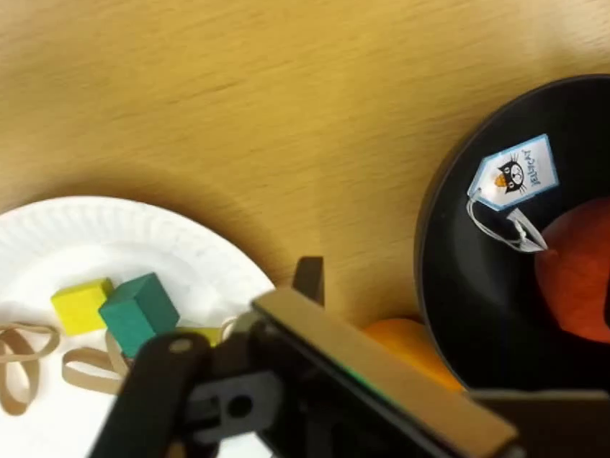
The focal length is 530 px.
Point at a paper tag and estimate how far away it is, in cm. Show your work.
Location: (518, 174)
Endpoints: (468, 194), (552, 159)
Apparent span = √((552 - 468)² + (194 - 159)²) = 91 px
Real span ≈ 5.2 cm
Distance = focal length × real span / apparent span = 530 × 5.2 / 91 = 30.3 cm
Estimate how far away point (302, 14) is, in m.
0.280
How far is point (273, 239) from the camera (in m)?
0.324
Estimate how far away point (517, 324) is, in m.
0.333
